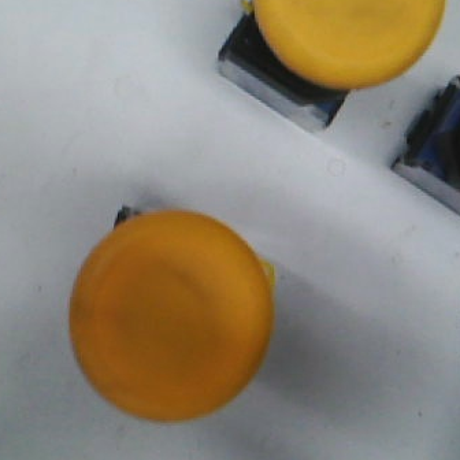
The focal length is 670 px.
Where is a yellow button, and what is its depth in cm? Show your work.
Position in the image: (173, 307)
Edges: (171, 211), (171, 419)
Apparent size = 419 − 211 = 208 px
Real size ≈ 3.8 cm
Depth = focal length × real size ÷ apparent size = 670 × 3.8 ÷ 208 = 12.2 cm
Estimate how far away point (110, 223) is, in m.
0.198
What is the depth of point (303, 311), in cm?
20.1
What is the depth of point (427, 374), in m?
0.204
